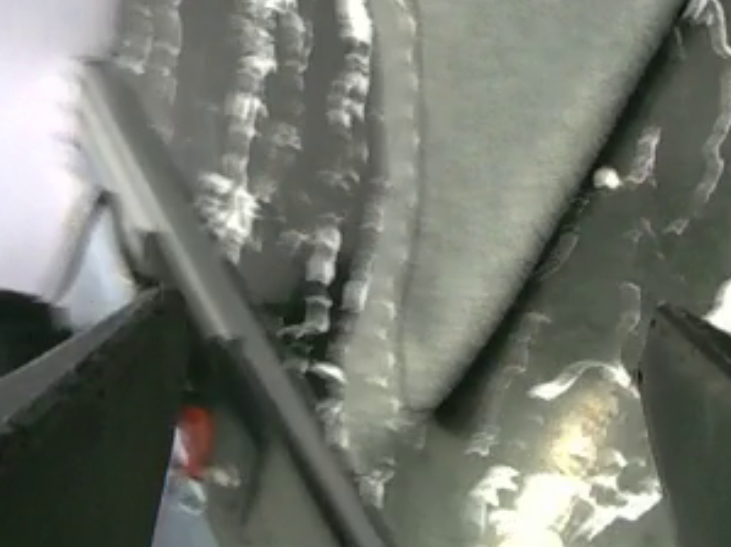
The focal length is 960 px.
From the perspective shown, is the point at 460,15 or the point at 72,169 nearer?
the point at 460,15

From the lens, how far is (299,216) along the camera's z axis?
45.7 cm

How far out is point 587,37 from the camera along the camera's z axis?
0.267 m

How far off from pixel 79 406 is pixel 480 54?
24.0 cm

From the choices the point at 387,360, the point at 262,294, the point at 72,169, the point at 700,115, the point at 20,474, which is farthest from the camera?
the point at 72,169

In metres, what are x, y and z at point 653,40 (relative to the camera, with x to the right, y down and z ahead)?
(0.077, -0.062, 0.247)

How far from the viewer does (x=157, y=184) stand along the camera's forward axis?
63.4cm

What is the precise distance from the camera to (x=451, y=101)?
1.106 ft

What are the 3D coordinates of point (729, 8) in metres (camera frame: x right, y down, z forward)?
(0.092, -0.067, 0.234)

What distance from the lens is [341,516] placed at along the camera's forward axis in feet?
1.478

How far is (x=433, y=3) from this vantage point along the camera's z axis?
0.339 metres

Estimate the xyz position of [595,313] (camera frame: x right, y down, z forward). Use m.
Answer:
(0.070, 0.012, 0.289)

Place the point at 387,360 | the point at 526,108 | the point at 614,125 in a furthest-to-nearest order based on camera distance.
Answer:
the point at 387,360 > the point at 526,108 > the point at 614,125

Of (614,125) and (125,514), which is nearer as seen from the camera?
(125,514)

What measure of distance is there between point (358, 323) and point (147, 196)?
0.291 m

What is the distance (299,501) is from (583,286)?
240 mm

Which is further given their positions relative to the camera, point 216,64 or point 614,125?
point 216,64

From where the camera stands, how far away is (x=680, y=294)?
0.259 metres

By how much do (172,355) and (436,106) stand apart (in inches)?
8.61

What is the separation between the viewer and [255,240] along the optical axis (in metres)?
0.507

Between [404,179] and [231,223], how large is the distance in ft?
0.626

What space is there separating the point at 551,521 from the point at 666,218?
11.4cm

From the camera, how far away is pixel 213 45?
1.741ft
